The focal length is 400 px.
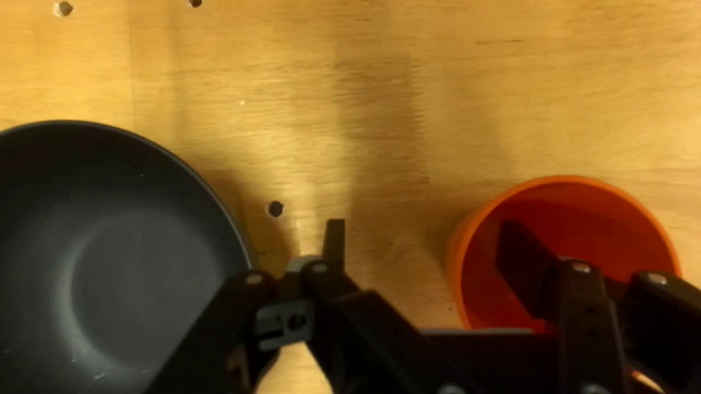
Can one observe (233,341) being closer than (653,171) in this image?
Yes

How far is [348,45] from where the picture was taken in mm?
238

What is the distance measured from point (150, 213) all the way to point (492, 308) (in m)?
0.206

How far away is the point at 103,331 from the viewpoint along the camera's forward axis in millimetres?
241

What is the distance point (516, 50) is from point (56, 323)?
312 millimetres

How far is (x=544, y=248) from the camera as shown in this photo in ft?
0.443

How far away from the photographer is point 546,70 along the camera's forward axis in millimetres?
231

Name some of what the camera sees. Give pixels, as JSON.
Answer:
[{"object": "cup", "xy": [597, 230]}]

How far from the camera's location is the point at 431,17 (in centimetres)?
23.5

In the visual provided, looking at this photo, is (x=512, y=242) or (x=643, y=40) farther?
(x=643, y=40)

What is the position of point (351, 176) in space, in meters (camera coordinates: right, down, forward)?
(0.000, -0.013, 0.237)

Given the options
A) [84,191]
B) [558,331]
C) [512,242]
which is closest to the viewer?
[558,331]

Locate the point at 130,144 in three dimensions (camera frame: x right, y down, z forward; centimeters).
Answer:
(-10.2, -2.5, 18.5)

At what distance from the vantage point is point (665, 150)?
227 mm

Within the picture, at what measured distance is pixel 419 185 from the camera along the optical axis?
23.5 centimetres

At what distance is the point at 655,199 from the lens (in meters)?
0.227

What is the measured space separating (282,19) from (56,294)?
0.690 ft

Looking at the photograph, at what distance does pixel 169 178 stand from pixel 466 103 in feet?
0.559
